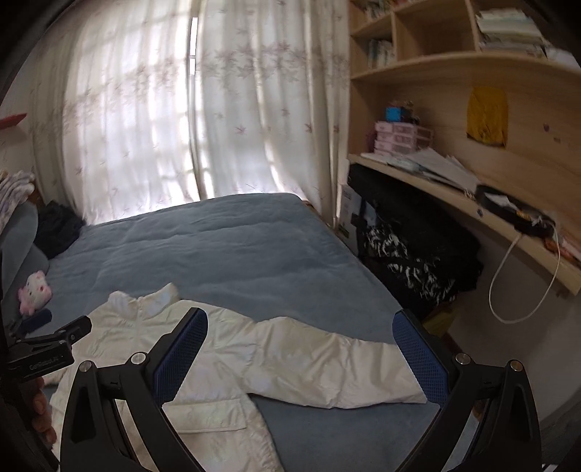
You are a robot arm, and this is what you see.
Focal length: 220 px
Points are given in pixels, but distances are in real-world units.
dist point (193, 378) to point (438, 401)	520 mm
3D dist point (185, 393) to point (142, 363)	473 mm
point (438, 401) depth (from camera)	58 mm
measured depth of point (193, 378)	413 mm
camera-to-point (453, 369) distance	59 mm
camera range to point (142, 363)	61 mm
camera depth of point (185, 393)	382 mm
